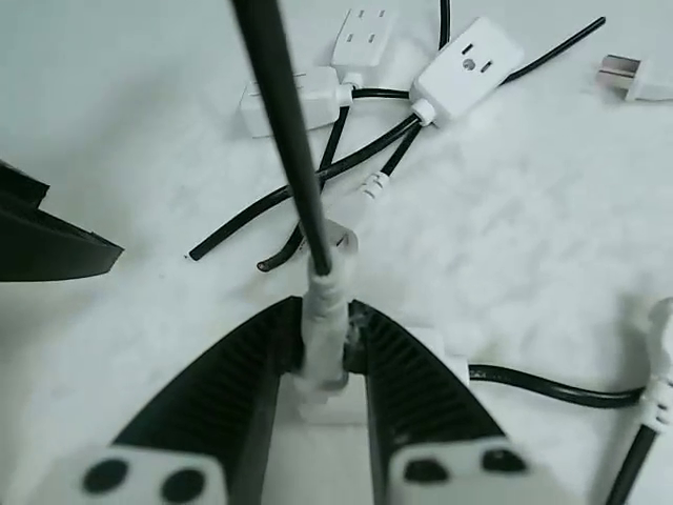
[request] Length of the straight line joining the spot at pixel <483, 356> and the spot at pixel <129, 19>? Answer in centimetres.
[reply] Roughly 35.0 cm
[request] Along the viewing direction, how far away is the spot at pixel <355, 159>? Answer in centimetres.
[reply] Roughly 22.0 cm
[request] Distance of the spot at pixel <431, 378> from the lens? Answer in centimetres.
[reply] Roughly 10.2 cm
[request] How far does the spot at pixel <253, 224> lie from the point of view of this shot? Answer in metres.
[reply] Roughly 0.221 m
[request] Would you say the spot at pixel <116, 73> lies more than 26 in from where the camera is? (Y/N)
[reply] N
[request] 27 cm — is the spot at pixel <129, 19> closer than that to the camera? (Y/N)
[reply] N
